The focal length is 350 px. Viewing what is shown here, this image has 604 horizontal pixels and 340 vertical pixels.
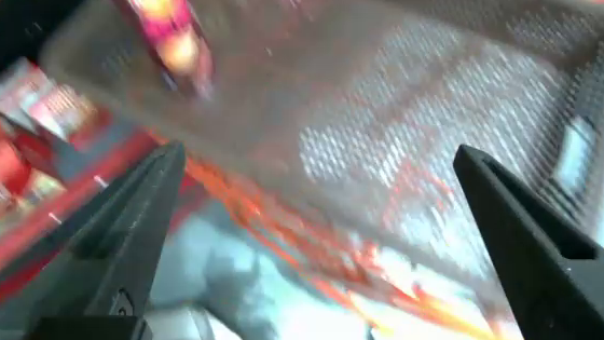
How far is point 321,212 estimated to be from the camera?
1.060 ft

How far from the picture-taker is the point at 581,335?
70 mm

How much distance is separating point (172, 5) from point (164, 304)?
98.5 cm

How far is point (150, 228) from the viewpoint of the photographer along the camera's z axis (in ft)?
0.306

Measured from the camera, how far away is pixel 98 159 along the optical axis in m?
0.693

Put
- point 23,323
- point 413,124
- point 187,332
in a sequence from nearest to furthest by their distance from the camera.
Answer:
point 23,323 < point 413,124 < point 187,332

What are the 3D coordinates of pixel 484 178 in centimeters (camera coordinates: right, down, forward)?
(5.4, 0.3, 10.5)

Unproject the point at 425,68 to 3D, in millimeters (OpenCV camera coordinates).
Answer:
(159, -132, 461)

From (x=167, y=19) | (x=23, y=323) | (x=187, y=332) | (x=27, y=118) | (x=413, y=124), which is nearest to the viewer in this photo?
(x=23, y=323)

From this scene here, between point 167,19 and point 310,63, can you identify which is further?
point 310,63

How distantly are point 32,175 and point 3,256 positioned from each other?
18.9 centimetres

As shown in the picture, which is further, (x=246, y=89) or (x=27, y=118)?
(x=27, y=118)

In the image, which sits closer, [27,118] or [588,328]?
[588,328]

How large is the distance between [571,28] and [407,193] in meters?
0.277

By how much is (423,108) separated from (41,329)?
442 millimetres

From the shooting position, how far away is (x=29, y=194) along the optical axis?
0.648 meters

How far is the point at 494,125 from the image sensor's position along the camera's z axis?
1.416 ft

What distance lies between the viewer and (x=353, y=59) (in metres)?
0.464

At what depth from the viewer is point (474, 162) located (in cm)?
11.2

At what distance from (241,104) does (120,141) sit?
1.279 feet

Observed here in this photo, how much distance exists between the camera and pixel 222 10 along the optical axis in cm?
48.2

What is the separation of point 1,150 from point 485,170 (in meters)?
0.730

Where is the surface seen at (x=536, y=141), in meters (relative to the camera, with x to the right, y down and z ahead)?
(0.273, -0.033, 0.417)
